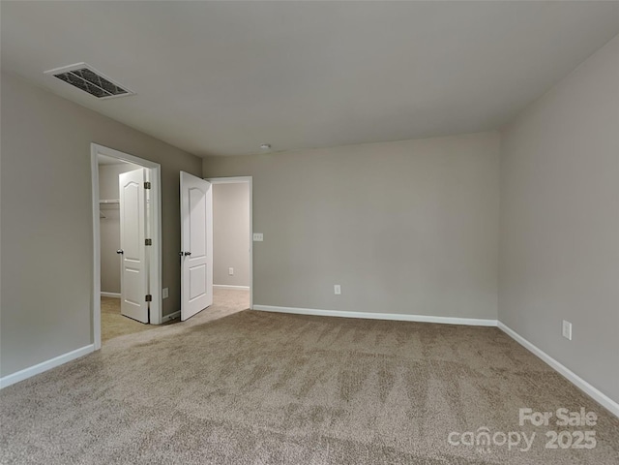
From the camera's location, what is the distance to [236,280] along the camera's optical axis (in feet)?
19.1

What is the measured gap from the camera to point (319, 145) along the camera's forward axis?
3904mm

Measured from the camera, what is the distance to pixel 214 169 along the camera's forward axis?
176 inches

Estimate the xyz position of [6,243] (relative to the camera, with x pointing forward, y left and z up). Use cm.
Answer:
(209, 228, -8)

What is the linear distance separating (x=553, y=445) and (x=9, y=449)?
2.96 m

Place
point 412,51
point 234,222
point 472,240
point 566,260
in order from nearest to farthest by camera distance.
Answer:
point 412,51 < point 566,260 < point 472,240 < point 234,222

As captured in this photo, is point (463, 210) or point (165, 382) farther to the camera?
point (463, 210)

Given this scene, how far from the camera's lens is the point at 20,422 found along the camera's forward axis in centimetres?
171

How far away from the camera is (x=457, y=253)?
354cm

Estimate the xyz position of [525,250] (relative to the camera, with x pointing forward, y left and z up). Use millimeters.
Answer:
(2795, -2173, -180)

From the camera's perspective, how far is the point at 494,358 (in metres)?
2.54

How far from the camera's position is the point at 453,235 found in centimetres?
355

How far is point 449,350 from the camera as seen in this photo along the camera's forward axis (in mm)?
2736

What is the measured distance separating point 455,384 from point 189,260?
11.0 ft

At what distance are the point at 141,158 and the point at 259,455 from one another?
3.26 m

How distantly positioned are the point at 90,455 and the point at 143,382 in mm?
729

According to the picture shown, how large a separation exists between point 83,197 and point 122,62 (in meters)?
1.37

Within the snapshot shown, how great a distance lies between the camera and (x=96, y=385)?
2.12 meters

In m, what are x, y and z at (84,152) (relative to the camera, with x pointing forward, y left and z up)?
(2.64, 2.14, 0.76)

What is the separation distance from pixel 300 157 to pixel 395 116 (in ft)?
5.15

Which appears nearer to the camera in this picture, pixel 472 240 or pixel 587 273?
pixel 587 273

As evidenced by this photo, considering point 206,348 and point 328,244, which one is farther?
point 328,244

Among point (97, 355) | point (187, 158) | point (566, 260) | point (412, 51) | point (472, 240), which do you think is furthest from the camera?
point (187, 158)
